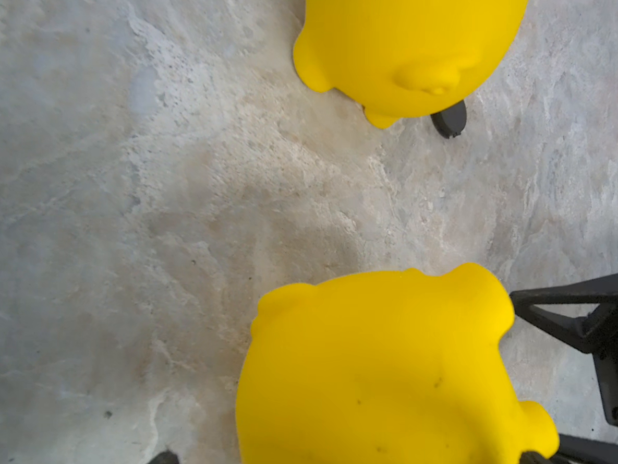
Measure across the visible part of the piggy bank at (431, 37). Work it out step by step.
Real size ~ 10.0 cm
Edge pixels: (298, 37), (513, 37)
Size in pixels = 513 - 298 = 215 px
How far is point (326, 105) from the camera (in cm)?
19.4
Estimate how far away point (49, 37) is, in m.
0.124
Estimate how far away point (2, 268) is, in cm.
11.4
